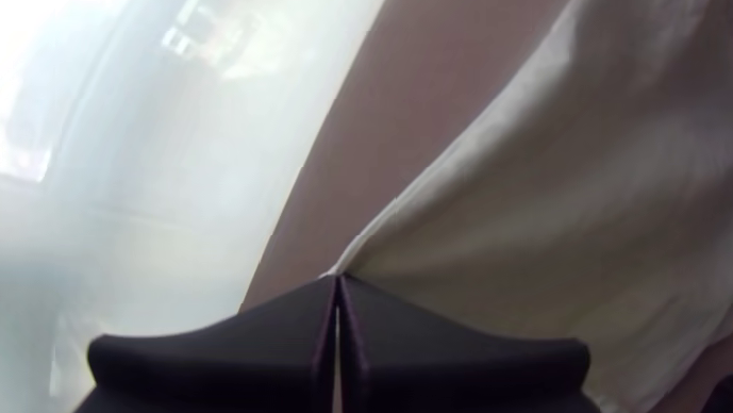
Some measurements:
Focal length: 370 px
When you look at this photo, can you tell me which of the two, point (366, 37) or point (505, 59), is positioned farther away from the camera that took it?
[A] point (366, 37)
[B] point (505, 59)
[A] point (366, 37)
Judging from the image, how far is point (528, 49) from point (117, 310)?
[A] 31.6 centimetres
[B] 61.9 centimetres
[C] 16.2 centimetres
[B] 61.9 centimetres
Find the distance between point (57, 168) and the camera.
[A] 28.7 centimetres
[B] 58.2 centimetres
[C] 118.2 centimetres
[D] 239.9 centimetres
[A] 28.7 centimetres
